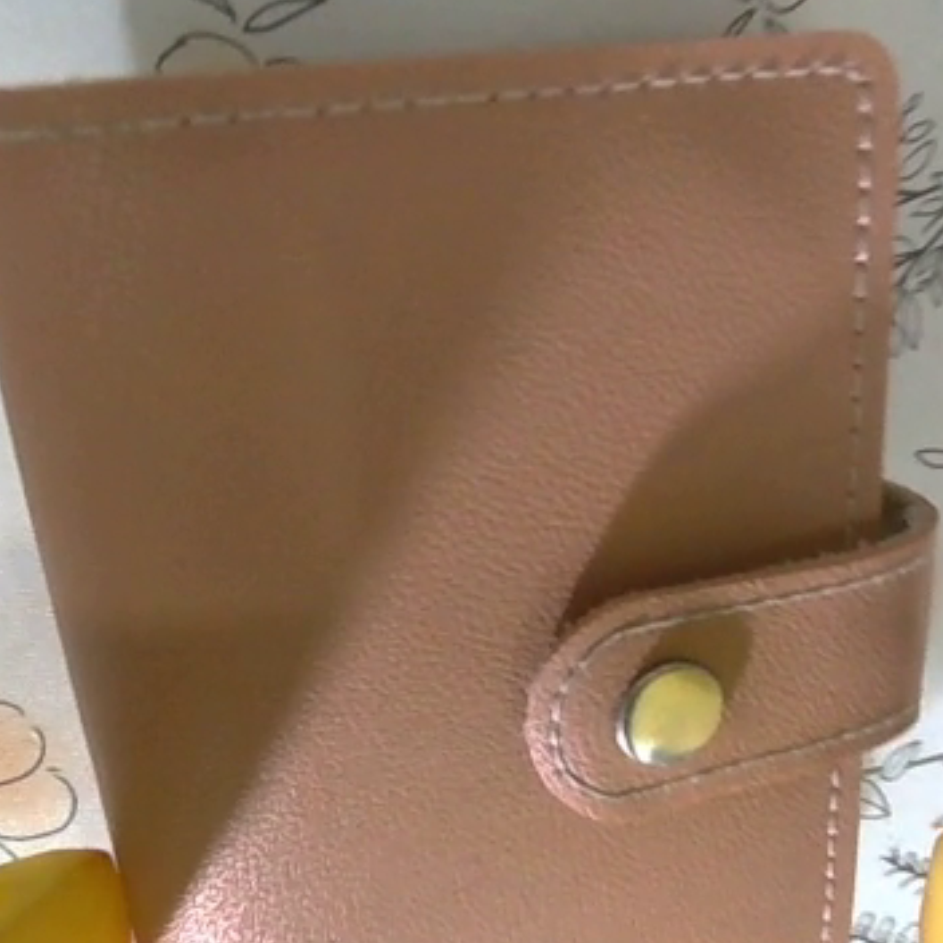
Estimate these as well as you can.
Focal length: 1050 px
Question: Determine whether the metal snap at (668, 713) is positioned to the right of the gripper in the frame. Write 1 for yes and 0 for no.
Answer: 1

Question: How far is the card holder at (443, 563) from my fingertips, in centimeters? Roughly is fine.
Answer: 3 centimeters.

